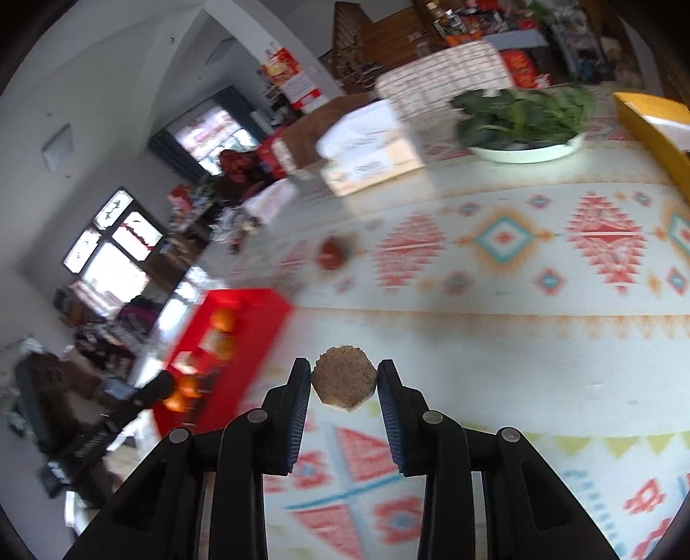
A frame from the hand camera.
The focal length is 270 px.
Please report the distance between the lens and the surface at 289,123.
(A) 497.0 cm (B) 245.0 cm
(B)
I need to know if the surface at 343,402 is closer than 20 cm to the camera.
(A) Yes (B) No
(A)
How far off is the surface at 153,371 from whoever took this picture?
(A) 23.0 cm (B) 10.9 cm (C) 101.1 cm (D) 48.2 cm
(D)
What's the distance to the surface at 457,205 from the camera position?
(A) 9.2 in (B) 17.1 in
(A)
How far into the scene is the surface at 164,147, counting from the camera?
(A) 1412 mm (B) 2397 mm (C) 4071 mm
(C)
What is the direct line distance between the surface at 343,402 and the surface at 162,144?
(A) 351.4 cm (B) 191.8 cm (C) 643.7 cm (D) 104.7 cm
(C)
